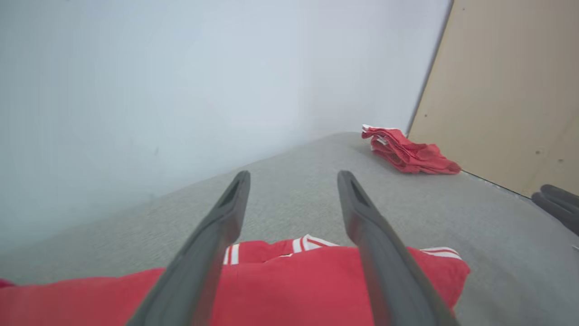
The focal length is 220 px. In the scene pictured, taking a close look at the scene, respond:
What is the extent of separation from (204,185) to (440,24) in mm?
1333

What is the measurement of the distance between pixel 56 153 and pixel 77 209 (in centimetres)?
11.0

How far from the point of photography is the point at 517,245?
31.9 centimetres

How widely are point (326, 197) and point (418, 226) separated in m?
0.140

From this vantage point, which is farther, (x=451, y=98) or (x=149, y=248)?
(x=451, y=98)

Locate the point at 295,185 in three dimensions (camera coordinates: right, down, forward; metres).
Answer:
(0.007, 0.022, 0.366)

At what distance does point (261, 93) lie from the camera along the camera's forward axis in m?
0.538

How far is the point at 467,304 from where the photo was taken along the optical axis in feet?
0.755

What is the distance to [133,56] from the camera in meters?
0.348

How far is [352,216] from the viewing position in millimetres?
86

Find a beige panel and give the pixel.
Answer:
(507,90)

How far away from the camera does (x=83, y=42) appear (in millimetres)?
300

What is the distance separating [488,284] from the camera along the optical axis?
256mm

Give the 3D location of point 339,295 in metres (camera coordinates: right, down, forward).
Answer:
(0.038, 0.097, 0.171)

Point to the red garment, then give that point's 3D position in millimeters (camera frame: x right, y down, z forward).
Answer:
(294, 289), at (2, 91, 168)

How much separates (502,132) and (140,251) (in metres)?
1.375

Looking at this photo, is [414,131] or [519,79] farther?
[414,131]

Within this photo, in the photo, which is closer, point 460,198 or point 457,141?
point 460,198

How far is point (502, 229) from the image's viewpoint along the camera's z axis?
0.345 meters
